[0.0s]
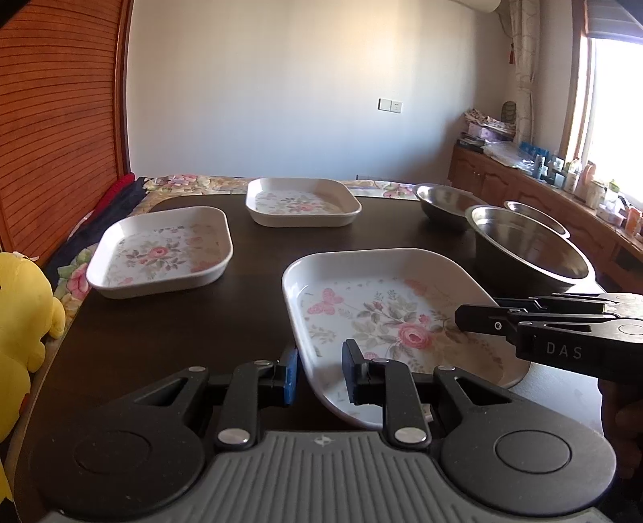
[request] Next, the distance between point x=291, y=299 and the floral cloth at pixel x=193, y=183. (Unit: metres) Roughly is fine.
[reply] approximately 1.3 meters
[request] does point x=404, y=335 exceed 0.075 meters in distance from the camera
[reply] yes
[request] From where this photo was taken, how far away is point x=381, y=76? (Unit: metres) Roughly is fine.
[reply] approximately 1.7 meters
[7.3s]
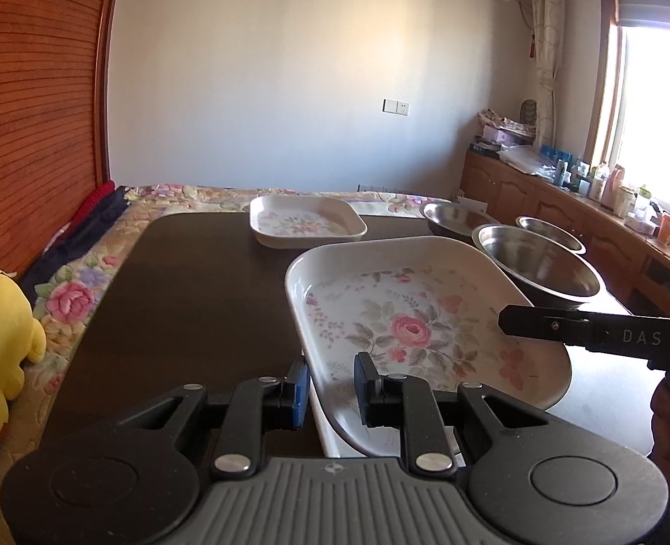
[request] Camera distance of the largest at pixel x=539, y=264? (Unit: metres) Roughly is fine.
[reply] approximately 0.4 meters
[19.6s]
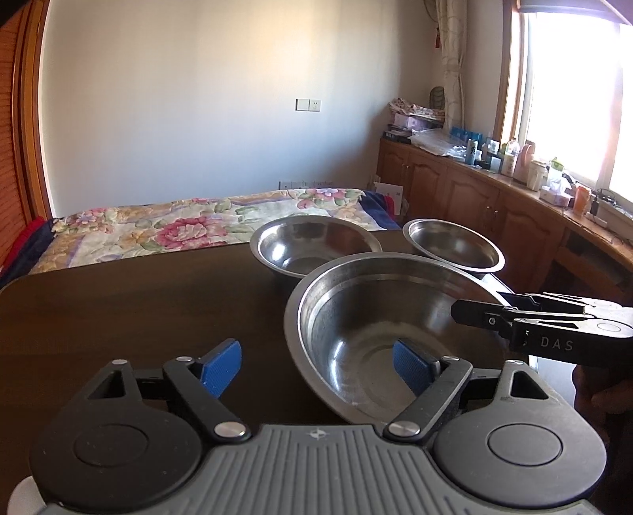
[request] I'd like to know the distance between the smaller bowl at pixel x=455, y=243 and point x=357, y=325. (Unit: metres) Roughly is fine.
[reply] approximately 0.2 meters
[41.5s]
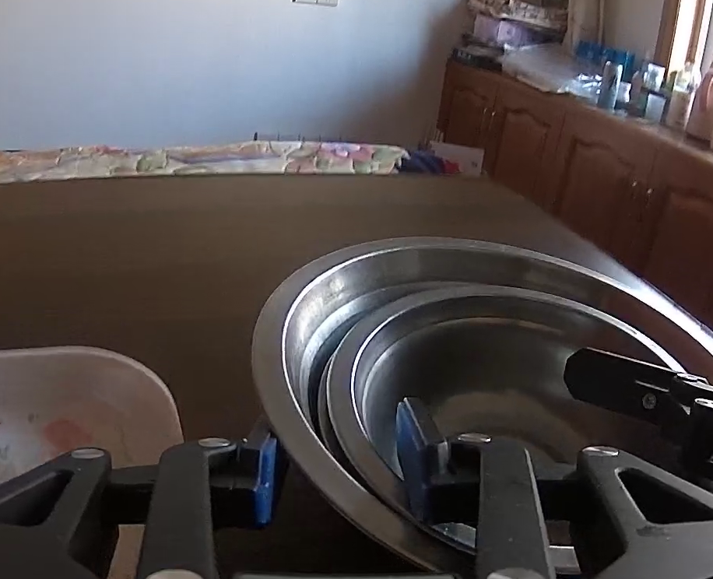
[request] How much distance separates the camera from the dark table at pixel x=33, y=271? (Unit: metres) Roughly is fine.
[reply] approximately 0.3 meters
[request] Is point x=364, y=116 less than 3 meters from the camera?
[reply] yes
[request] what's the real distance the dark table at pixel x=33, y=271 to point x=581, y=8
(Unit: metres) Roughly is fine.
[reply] approximately 2.1 meters
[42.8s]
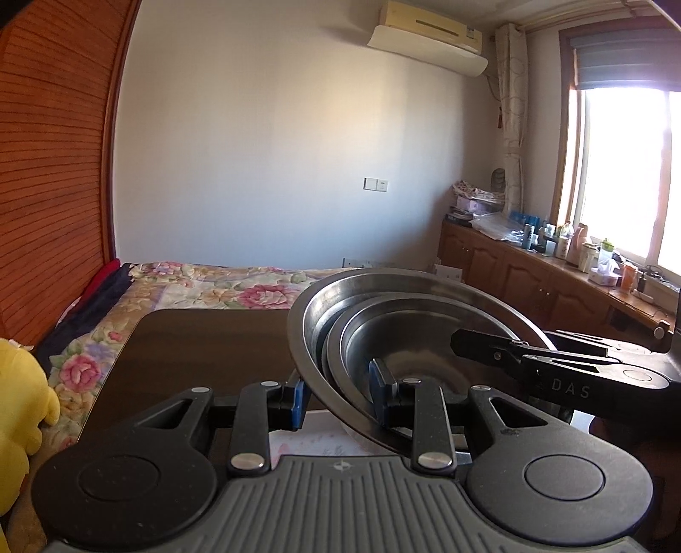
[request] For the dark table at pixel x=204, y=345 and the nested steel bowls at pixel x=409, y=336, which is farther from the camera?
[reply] the dark table
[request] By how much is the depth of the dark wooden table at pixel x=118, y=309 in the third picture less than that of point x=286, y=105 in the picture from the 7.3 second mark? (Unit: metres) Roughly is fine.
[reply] 1.7 meters
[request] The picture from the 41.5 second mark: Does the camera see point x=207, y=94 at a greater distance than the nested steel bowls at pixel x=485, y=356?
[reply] yes
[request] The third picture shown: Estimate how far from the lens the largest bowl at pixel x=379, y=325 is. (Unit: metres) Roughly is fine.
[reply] approximately 0.2 meters
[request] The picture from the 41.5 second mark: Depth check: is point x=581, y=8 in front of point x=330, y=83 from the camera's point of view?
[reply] yes
